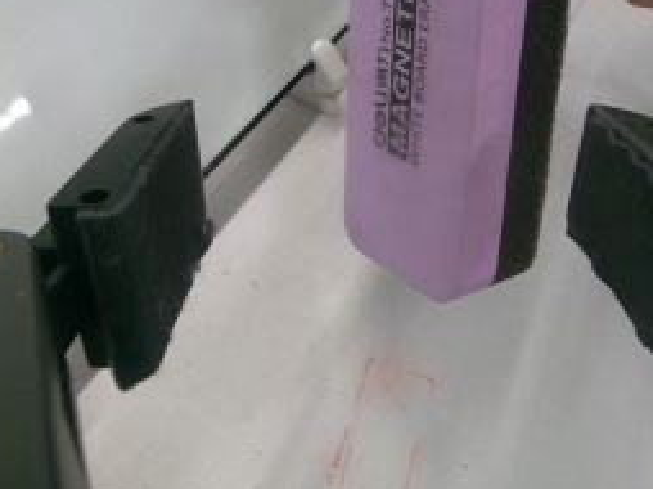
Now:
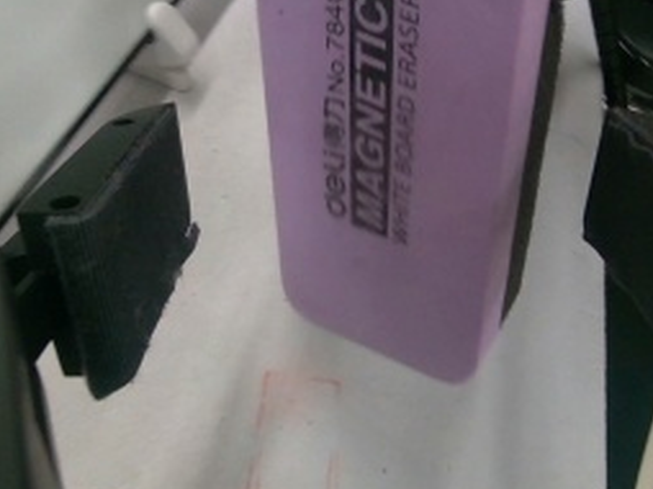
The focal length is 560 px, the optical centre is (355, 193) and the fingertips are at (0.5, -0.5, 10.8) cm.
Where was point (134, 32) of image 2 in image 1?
[300, 62]
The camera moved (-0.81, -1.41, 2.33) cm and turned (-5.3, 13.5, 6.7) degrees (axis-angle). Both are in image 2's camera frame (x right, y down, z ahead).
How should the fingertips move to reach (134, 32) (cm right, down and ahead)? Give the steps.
Same point in image 1: (300, 62)
Lens distortion: small
Without the rotation = (300, 62) rotated by (5.3, -13.5, -6.7) degrees = (138, 13)
Parallax in y = 13 − 32 = -19 px
Pixels from centre = 13 − 193 = -180 px
Depth = (focal length × move down − pixels from centre × move ahead) ÷ parallax = (560 × (-1.41) − (-180) × 2.33) ÷ (-19) = (-789.6 − (-419.4)) ÷ (-19) = -370.2 ÷ (-19) = 19.5 cm
Right of the camera = (x − centre x) × depth ÷ focal length = (134 − 355) × 19.5 ÷ 560 = -7.7 cm
Down from the camera = (y − centre y) × depth ÷ focal length = (32 − 193) × 19.5 ÷ 560 = -5.6 cm
From the fingertips = (right, down, depth) − fingertips = (-7.7, -5.6, 19.5) − (0.5, -0.5, 10.8) = (-8.2, -5.1, 8.7) cm
Would the fingertips close on that exact spot? no
